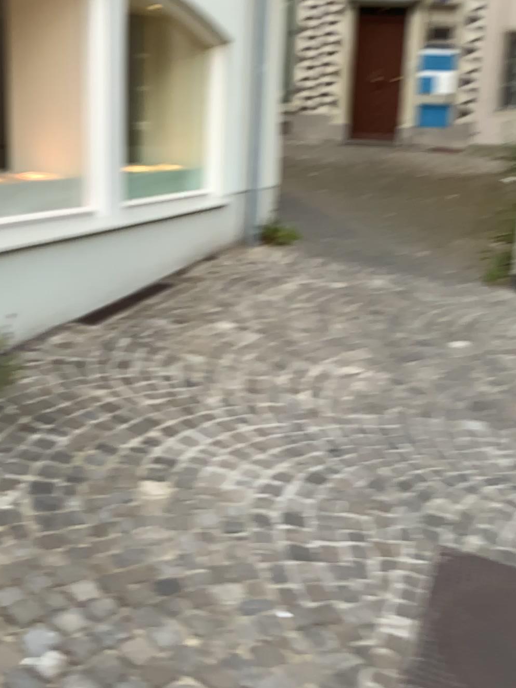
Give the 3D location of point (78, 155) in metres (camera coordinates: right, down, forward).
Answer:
(-1.02, -1.07, 4.68)

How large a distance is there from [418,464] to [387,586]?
0.85m

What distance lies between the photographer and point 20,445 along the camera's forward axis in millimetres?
3062

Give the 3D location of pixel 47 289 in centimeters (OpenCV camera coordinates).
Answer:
(-107, -28, 421)

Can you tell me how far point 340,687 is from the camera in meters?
2.07

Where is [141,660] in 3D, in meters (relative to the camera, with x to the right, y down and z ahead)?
(-0.29, 0.79, 2.09)

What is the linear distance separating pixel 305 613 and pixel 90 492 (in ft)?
2.93

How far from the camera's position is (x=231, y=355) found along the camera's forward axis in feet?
13.7

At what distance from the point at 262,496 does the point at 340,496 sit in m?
0.29

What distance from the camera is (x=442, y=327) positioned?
15.9 feet

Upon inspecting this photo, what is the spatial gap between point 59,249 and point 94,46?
117 cm

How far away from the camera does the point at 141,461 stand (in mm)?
3065

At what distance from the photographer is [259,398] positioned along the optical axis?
3.72 meters

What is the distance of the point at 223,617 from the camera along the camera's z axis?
2.28 metres

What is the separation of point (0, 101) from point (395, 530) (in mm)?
3374

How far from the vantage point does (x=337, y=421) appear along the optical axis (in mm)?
3567

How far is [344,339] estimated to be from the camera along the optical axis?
4.55 meters
